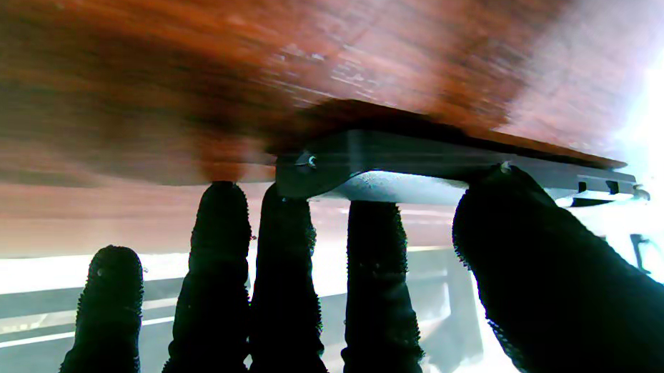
Query: Distance of the surface at (226, 108) from the lens in m?
Result: About 0.075 m
Query: How far into the scene is the surface at (451, 194), counting from the camera in m?
Result: About 0.109 m
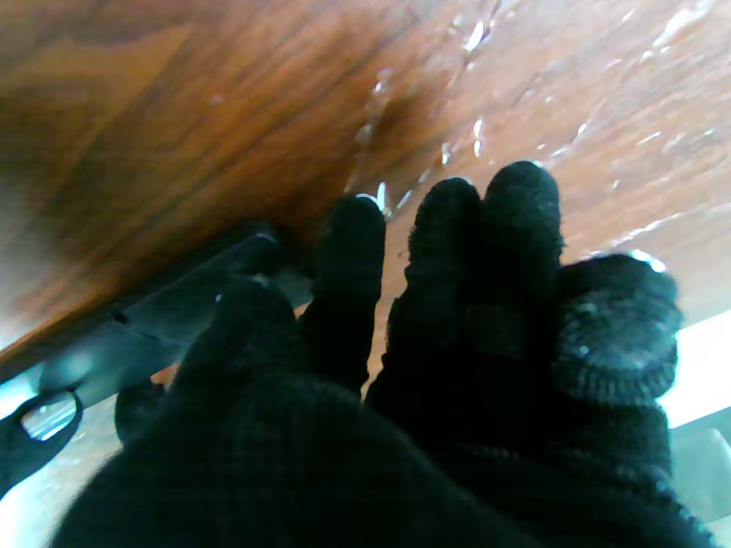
Query: Distance of the surface at (85, 224) from the lens in m?
Result: About 0.113 m
Query: How far into the scene is the surface at (592, 66), counting from the camera in m?
Result: About 0.109 m
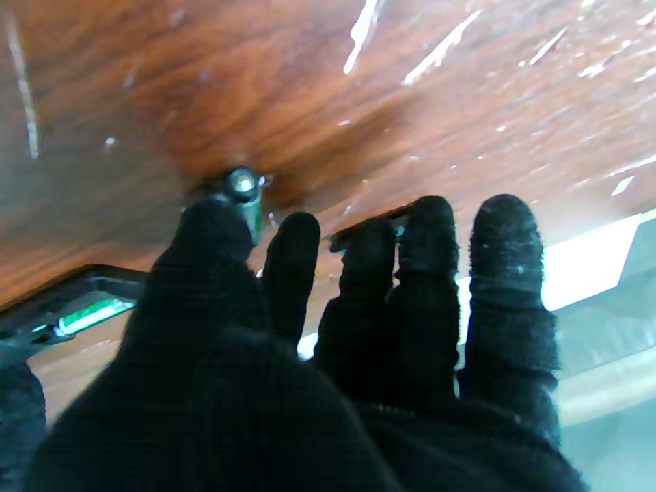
Query: Distance of the surface at (607, 126) from the lens in m?
Result: About 0.176 m
Query: How far into the scene is the surface at (353, 82), counting from the camera in m?
Result: About 0.095 m
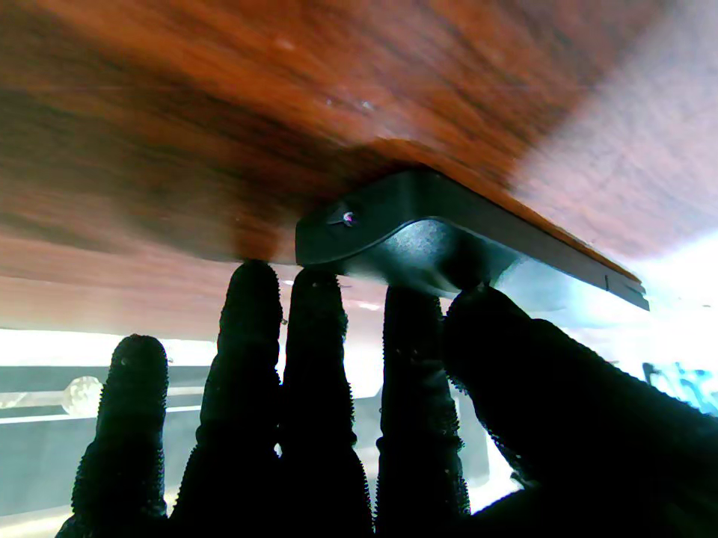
Query: Distance of the surface at (363, 98) from the lens in m?
Result: About 0.057 m
Query: How far into the scene is the surface at (338, 248), counting from the camera in m?
Result: About 0.079 m
